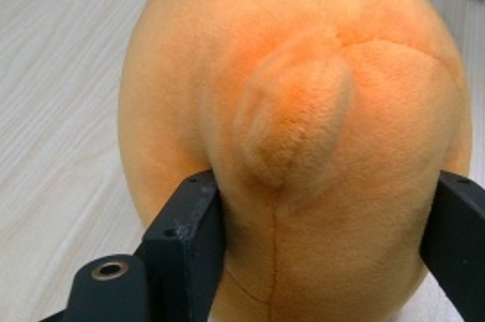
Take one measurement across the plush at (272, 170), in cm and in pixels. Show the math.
Real size ≈ 9.1 cm
Edges: (126, 170), (466, 170)
Size in the image = 466 - 126 = 340 px
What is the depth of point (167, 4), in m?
0.09
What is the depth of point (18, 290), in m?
0.17
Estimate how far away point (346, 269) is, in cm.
8.3
